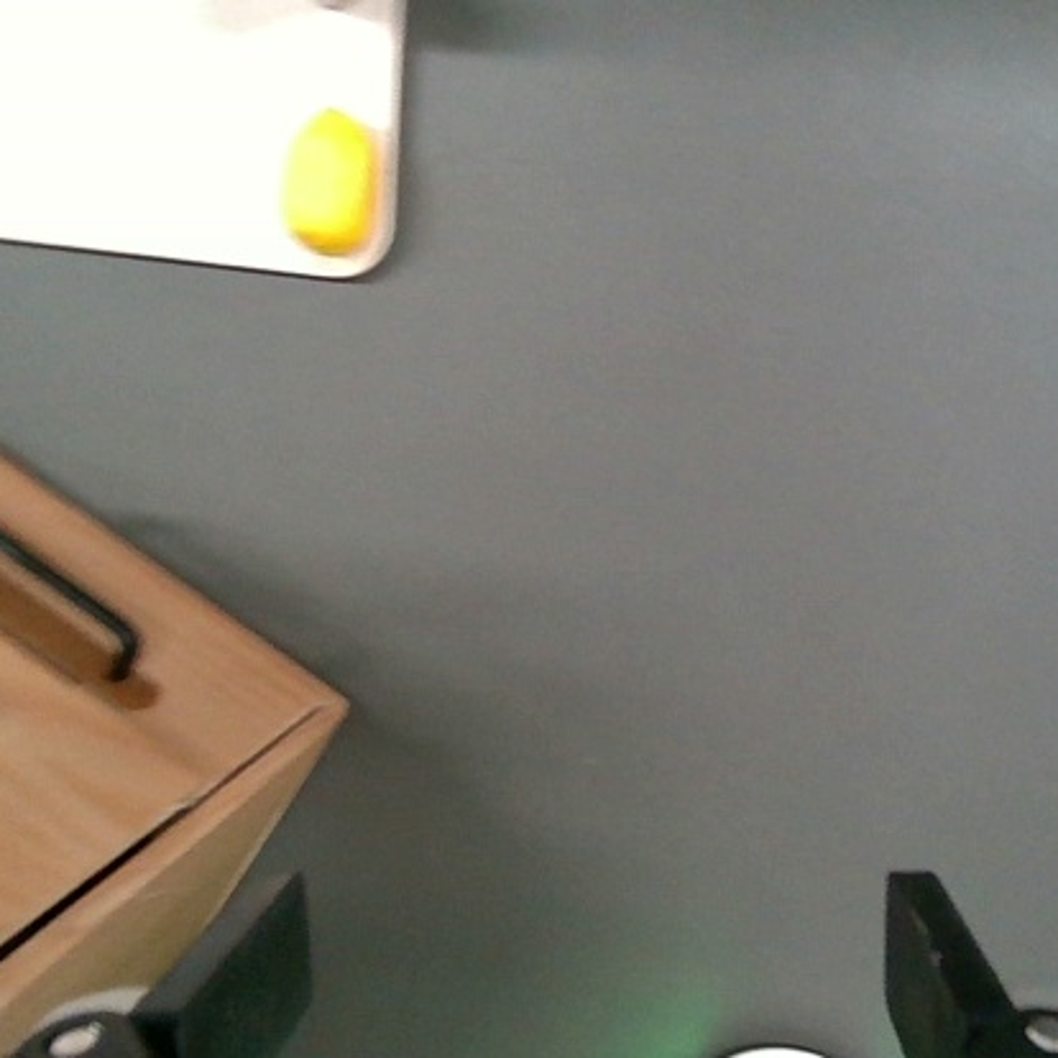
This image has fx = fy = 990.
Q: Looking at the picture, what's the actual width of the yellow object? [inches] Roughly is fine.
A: 2
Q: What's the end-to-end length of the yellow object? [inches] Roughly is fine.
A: 3
